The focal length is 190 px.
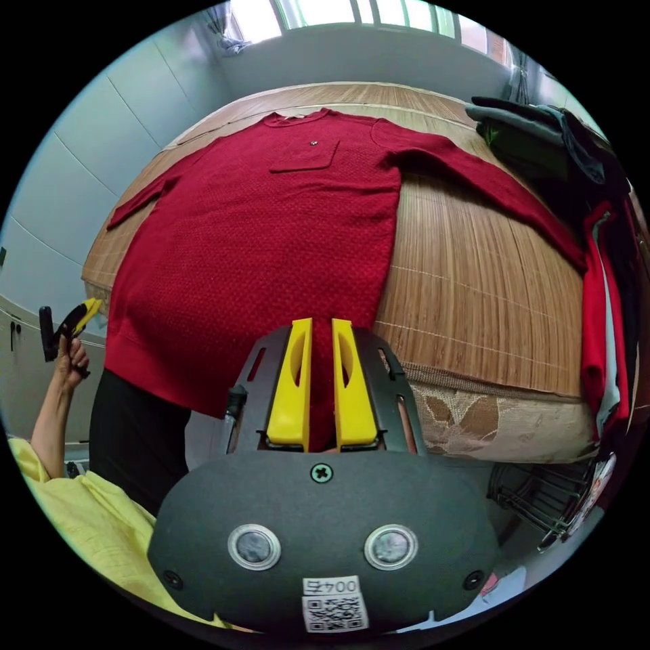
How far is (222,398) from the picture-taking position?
19.4cm

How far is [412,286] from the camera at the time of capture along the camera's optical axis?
0.188 metres

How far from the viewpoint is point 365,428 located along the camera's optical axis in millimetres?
64

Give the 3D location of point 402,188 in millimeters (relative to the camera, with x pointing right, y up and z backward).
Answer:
(112, 214, -226)

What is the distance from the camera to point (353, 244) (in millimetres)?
202

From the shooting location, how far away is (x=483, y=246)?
19.0 cm

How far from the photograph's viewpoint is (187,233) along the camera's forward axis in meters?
0.243

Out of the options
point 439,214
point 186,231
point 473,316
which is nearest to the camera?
point 473,316

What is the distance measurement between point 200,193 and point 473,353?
521mm

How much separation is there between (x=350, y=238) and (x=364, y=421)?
19.8cm

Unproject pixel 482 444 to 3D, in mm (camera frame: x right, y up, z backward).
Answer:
(182, -134, -153)

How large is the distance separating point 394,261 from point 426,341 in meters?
0.094

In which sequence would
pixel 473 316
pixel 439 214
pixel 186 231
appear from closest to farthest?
pixel 473 316 → pixel 439 214 → pixel 186 231

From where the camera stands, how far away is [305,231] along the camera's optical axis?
0.700ft

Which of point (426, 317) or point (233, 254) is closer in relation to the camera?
point (426, 317)

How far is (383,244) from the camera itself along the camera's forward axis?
19.4 centimetres

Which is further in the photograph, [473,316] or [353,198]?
[353,198]

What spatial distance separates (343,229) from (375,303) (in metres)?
0.103

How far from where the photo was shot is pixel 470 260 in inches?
7.39

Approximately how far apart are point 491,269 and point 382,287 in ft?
0.516

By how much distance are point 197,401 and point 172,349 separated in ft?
0.258

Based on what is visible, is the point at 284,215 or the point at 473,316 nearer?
the point at 473,316

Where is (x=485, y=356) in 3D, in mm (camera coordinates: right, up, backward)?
(170, -28, -161)
